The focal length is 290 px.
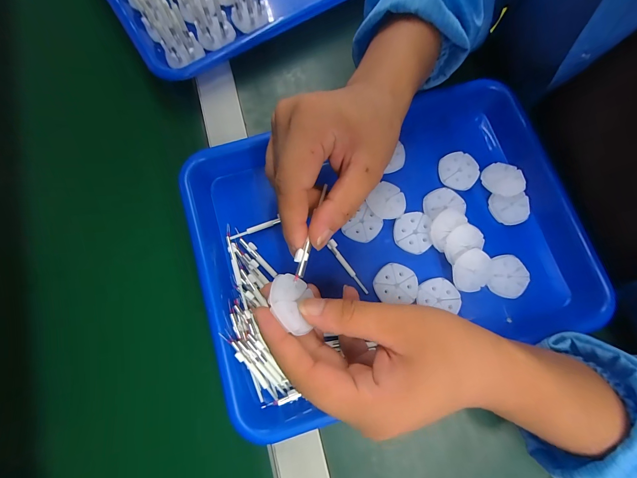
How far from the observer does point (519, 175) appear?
28.0cm

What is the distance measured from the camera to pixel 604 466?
174mm

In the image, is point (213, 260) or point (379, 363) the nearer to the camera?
point (379, 363)

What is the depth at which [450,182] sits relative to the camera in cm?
28.5

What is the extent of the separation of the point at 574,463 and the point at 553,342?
0.08m

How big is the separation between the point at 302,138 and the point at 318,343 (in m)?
0.12

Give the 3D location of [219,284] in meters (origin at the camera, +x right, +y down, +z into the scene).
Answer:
(-0.090, 0.041, 0.267)

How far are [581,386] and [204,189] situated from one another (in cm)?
31.8

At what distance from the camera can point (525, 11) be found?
0.27m

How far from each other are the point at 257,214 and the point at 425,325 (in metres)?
0.18

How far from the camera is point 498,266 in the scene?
0.877 feet

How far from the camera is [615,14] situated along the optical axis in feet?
0.61

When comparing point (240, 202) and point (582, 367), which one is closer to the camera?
point (582, 367)

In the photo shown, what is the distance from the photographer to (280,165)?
174 millimetres

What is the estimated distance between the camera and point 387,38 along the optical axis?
0.782 feet

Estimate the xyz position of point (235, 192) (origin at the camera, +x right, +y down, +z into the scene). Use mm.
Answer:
(-81, -46, 287)

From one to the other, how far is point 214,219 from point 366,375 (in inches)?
7.86

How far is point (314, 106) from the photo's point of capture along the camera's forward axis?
0.17m

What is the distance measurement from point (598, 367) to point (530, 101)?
248 millimetres

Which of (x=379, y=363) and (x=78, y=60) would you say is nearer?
(x=379, y=363)

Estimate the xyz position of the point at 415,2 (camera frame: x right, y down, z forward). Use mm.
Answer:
(74, -181, 225)

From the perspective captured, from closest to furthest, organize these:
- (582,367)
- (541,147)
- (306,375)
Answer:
(306,375)
(582,367)
(541,147)

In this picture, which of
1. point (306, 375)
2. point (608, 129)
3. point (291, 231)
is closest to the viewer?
point (306, 375)
